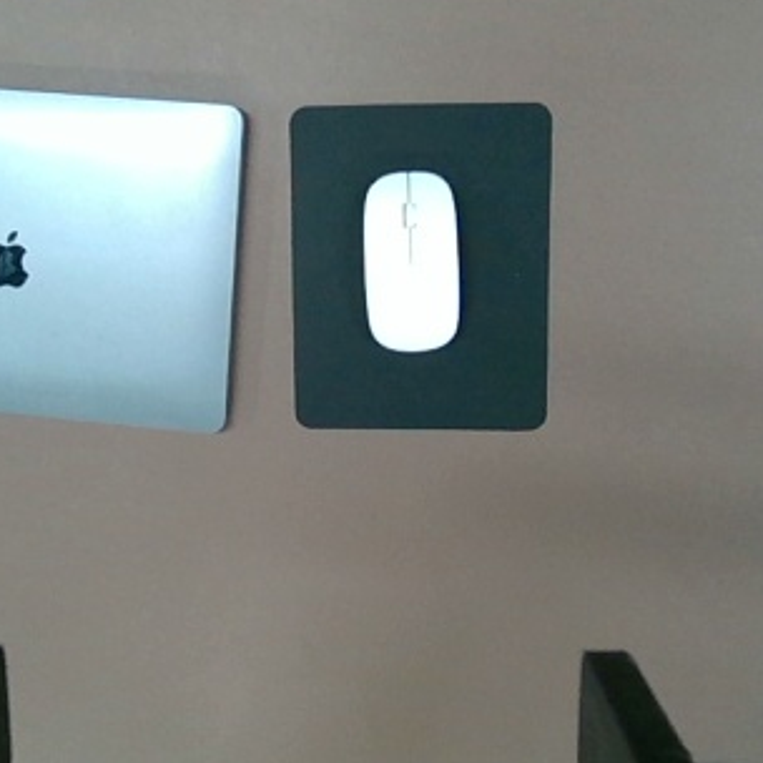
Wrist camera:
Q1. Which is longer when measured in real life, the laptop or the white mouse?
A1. The laptop

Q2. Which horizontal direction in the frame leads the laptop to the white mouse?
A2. Right

